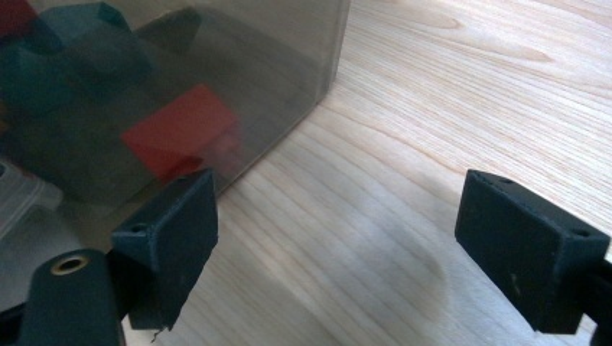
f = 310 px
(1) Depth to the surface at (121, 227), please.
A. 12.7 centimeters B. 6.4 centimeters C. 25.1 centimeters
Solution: B. 6.4 centimeters
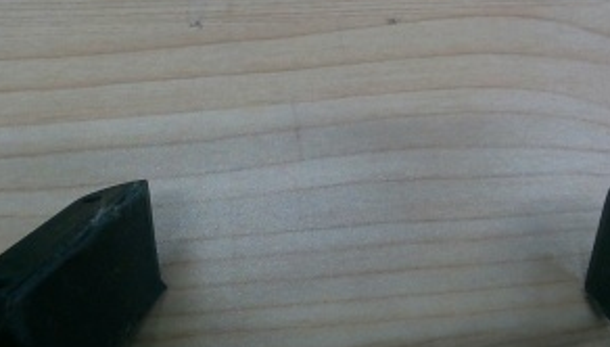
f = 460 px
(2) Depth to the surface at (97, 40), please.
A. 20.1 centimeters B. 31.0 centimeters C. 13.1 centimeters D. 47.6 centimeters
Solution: C. 13.1 centimeters
